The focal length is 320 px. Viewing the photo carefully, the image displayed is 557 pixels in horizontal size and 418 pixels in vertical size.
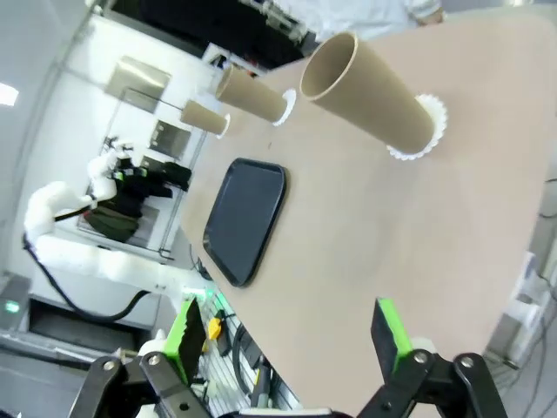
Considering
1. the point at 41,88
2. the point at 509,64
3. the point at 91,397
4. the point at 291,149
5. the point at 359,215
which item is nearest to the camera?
the point at 91,397

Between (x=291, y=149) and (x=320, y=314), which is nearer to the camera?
(x=320, y=314)

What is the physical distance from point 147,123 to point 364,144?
13.700 feet

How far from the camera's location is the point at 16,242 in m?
3.465

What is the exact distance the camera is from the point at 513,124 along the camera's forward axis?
25.9cm

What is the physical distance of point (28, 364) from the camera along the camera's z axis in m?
2.460

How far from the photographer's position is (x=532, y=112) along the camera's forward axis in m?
0.239

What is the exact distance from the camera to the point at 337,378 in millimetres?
361

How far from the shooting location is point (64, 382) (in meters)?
2.626

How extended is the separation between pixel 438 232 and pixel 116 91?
451.6cm

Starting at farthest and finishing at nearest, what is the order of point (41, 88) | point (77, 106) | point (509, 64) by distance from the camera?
point (77, 106) → point (41, 88) → point (509, 64)

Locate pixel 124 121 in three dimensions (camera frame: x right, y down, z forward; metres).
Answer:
(-2.122, -1.293, 3.832)

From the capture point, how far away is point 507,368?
2.619 feet

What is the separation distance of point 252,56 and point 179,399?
9.031 ft

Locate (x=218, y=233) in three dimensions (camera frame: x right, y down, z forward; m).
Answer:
(-0.159, 0.047, 0.821)

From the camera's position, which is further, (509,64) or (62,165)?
(62,165)

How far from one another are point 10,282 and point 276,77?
5224mm

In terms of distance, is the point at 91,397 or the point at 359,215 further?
the point at 359,215

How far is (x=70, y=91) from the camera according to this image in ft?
11.367

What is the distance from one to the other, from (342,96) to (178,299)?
3.239 feet

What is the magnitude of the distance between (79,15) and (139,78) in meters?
1.401

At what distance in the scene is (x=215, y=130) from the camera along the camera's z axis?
3.534ft

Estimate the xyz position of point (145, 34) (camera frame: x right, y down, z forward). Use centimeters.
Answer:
(-191.8, -261.1, 373.4)
